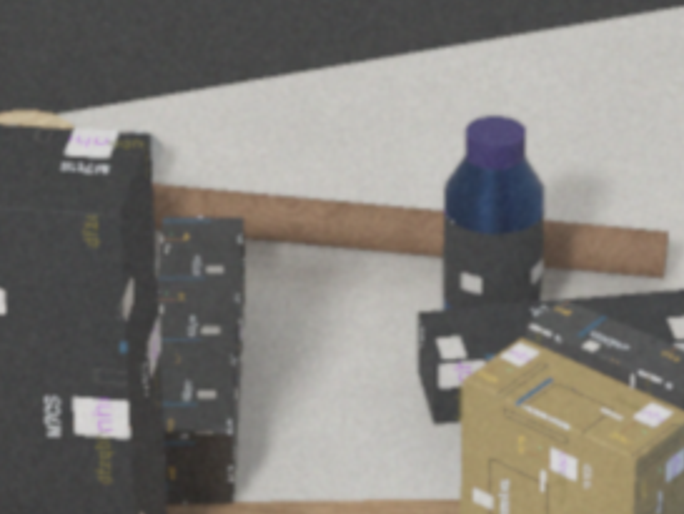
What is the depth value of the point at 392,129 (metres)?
1.85 meters.
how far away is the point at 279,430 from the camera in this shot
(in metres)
1.61 meters.
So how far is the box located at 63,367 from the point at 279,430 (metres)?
0.22 meters.
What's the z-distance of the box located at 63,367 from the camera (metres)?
1.41 meters.
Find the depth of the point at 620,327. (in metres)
1.54 meters.
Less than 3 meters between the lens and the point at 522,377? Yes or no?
Yes.
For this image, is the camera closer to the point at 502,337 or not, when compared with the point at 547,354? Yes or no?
No.
